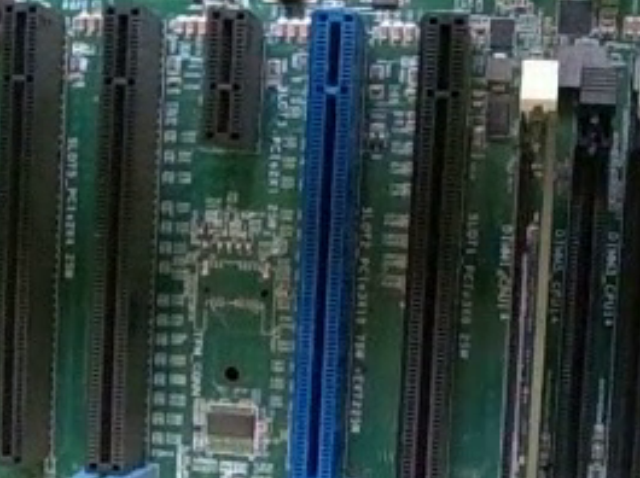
dist the mobo near column 228, row 380 to pixel column 505, row 360 ... 55 millimeters.
distance from camera to pixel column 385, row 414 ... 184 millimeters.
